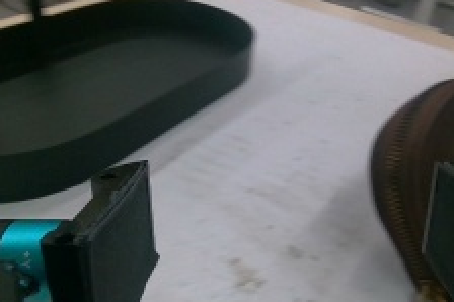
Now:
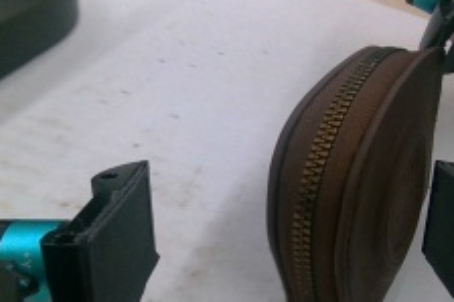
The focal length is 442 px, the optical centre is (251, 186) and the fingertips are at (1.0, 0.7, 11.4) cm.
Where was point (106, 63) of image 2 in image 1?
[273, 103]
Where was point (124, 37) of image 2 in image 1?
[285, 85]
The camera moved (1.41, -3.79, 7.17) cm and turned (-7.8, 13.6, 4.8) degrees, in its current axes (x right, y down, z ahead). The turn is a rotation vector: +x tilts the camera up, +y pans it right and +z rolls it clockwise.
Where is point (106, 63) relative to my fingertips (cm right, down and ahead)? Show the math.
Same point in image 1: (273, 103)
Lens distortion: small
With the camera's turn undone = (273, 103) rotated by (7.8, -13.6, -4.8) degrees = (156, 39)
Disparity in x = 156 - 106 = 50 px
Pixels from centre = 156 - 251 = -95 px
Depth = (focal length × move right - pixels from centre × move ahead) / disparity = (442 × 1.41 - (-95) × 7.17) / 50 = (623.22 - (-681.15)) / 50 = 1304.37 / 50 = 26.1 cm
Right of the camera = (x - centre x) × depth / focal length = (106 - 251) × 26.1 / 442 = -8.6 cm
Down from the camera = (y - centre y) × depth / focal length = (63 - 186) × 26.1 / 442 = -7.3 cm
Offset = (right, down, depth) - fingertips = (-8.6, -7.3, 26.1) - (1.0, 0.7, 11.4) = (-9.6, -8.0, 14.7) cm
Between the fingers? no
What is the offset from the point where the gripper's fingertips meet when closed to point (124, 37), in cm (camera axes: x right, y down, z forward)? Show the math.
Same point in image 1: (285, 85)
Lens distortion: small
With the camera's turn undone = (285, 85) rotated by (7.8, -13.6, -4.8) degrees = (167, 19)
Disparity in x = 167 - 124 = 43 px
Pixels from centre = 167 - 251 = -84 px
Depth = (focal length × move right - pixels from centre × move ahead) / disparity = (442 × 1.41 - (-84) × 7.17) / 43 = (623.22 - (-602.28)) / 43 = 1225.5 / 43 = 28.5 cm
Right of the camera = (x - centre x) × depth / focal length = (124 - 251) × 28.5 / 442 = -8.2 cm
Down from the camera = (y - centre y) × depth / focal length = (37 - 186) × 28.5 / 442 = -9.6 cm
Offset = (right, down, depth) - fingertips = (-8.2, -9.6, 28.5) - (1.0, 0.7, 11.4) = (-9.2, -10.3, 17.1) cm
Between the fingers? no
